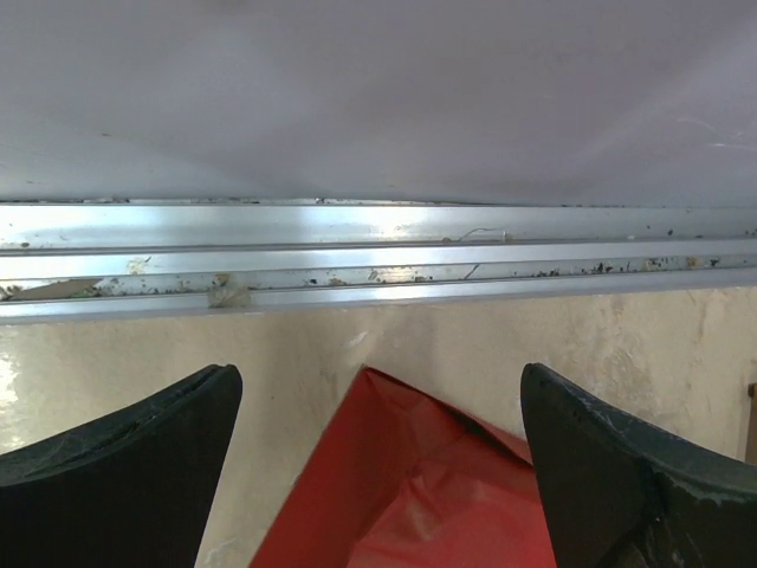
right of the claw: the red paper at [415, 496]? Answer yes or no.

Yes.

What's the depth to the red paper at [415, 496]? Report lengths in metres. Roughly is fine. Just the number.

0.16

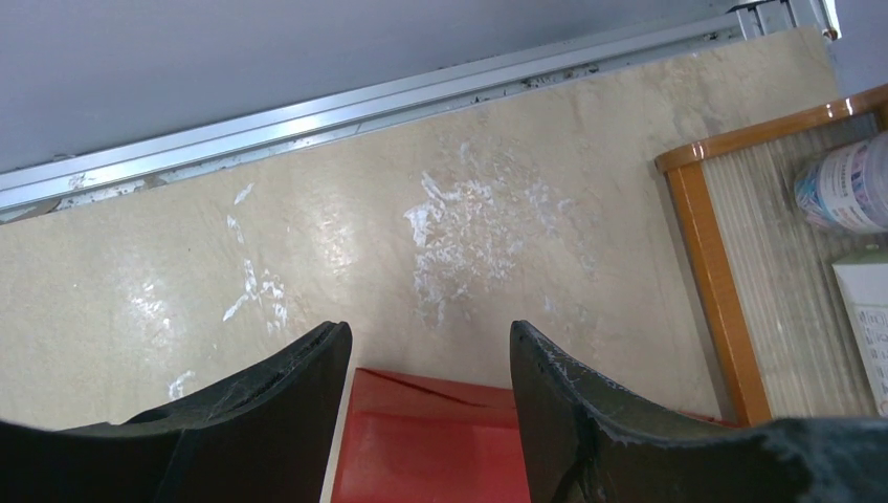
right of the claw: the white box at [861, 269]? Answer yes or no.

Yes.

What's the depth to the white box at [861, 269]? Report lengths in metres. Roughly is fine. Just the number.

0.27

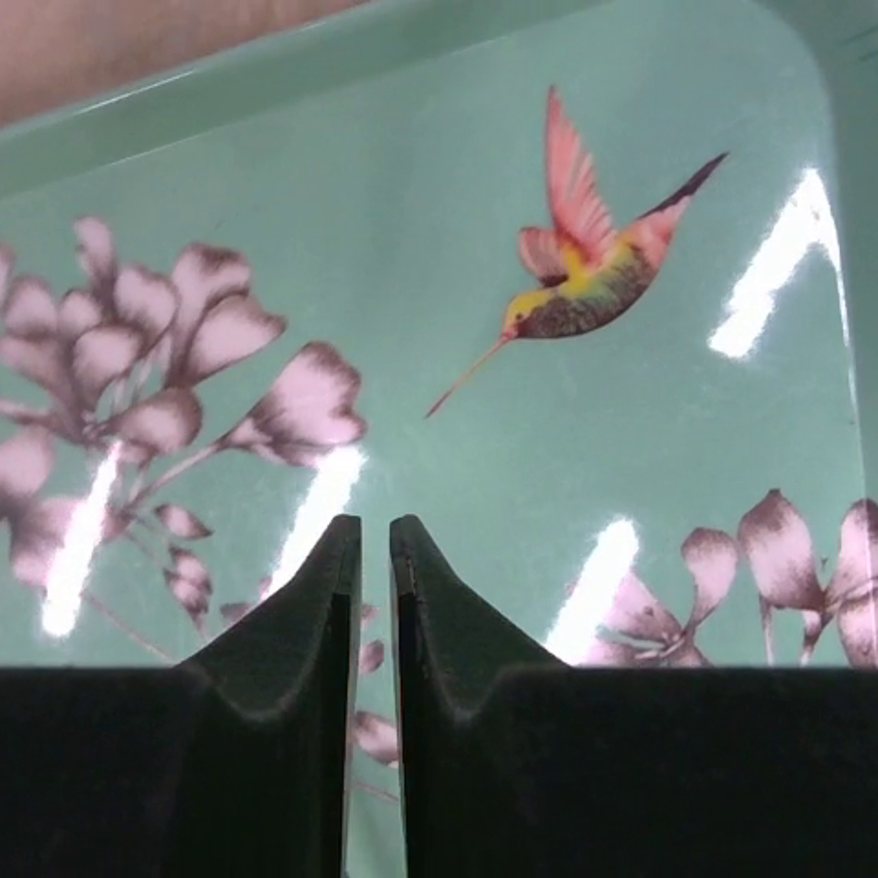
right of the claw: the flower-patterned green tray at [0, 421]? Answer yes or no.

No.

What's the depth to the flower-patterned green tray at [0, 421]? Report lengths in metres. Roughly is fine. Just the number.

0.20

